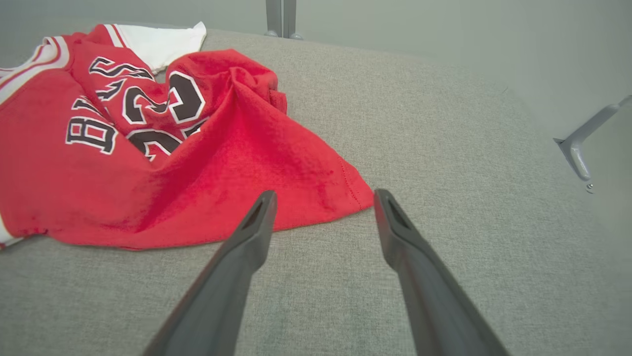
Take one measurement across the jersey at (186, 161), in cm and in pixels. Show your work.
Actual size ~ 16.0 cm
Endpoints: (186, 53), (186, 245)
Size in pixels = 245 - 53 = 192 px
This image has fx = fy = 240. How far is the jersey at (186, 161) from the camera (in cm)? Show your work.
Distance from the camera = focal length * actual size / size in pixels = 240 * 16.0 / 192 = 20.0 cm
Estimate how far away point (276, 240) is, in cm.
19.6
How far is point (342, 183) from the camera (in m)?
0.21
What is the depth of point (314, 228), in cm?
20.4
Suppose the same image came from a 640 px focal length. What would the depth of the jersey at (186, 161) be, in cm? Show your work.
Distance from the camera = focal length * actual size / size in pixels = 640 * 16.0 / 192 = 53.3 cm
